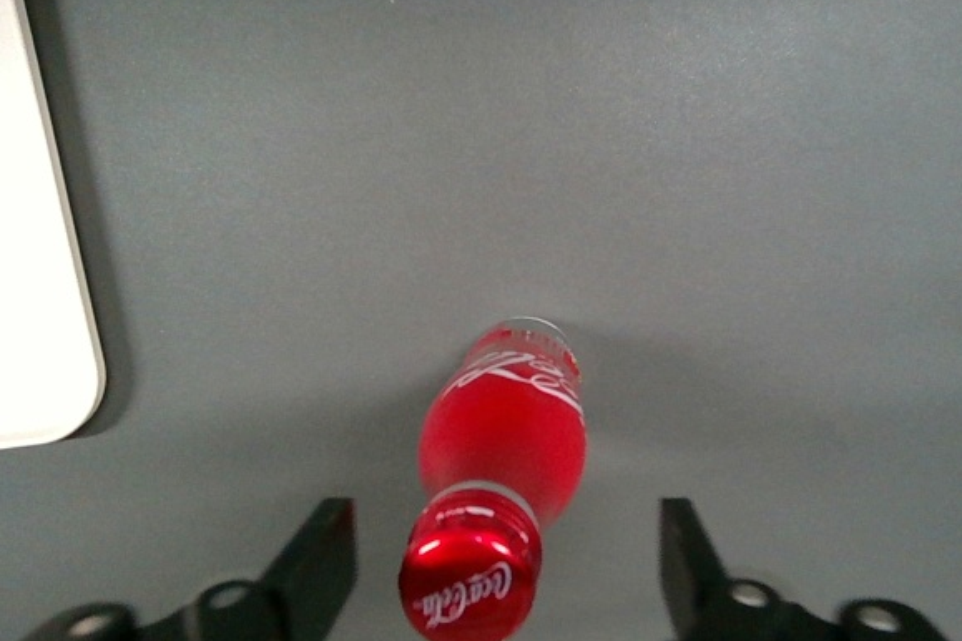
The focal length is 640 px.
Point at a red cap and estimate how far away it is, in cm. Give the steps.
Pixel: (474, 552)
Edge pixels: (406, 553), (535, 585)
Span in the image = √((535 − 406)² + (585 − 553)²) = 133 px
Physical span ≈ 2.6 cm
Distance = focal length × physical span ÷ span in the image = 640 × 2.6 ÷ 133 = 12.5 cm
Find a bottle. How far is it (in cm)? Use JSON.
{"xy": [504, 439], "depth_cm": 16.6}
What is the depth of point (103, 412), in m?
0.303
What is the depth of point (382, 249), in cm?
29.5
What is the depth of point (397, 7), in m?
0.283
